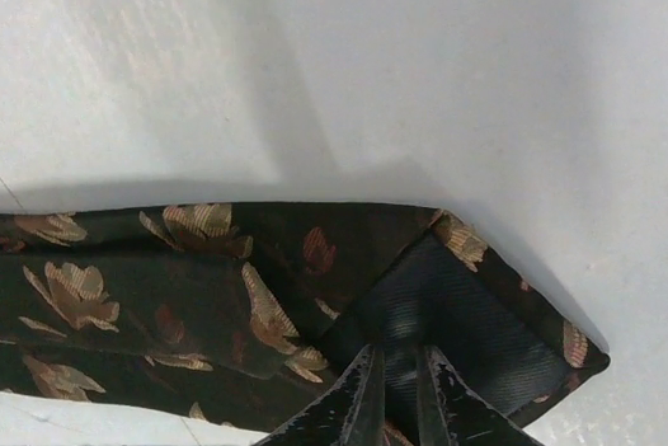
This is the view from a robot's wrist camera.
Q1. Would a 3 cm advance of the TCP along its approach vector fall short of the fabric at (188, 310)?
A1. no

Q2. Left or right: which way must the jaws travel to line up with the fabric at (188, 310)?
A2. From what I can see, left.

